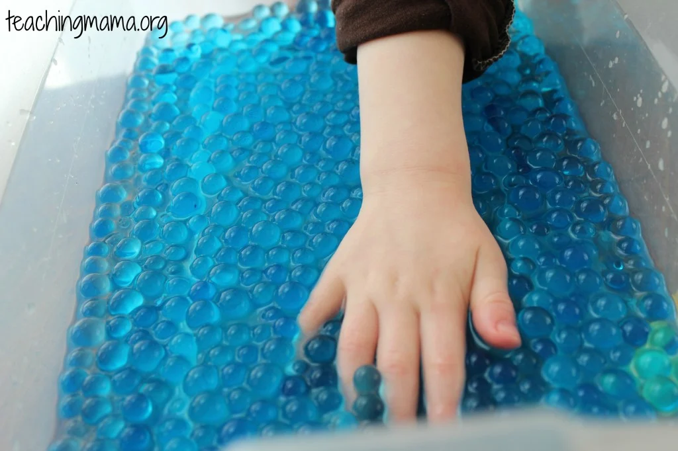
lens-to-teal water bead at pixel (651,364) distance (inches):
15.0
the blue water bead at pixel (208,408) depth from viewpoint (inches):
14.9
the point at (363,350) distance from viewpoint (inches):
14.9
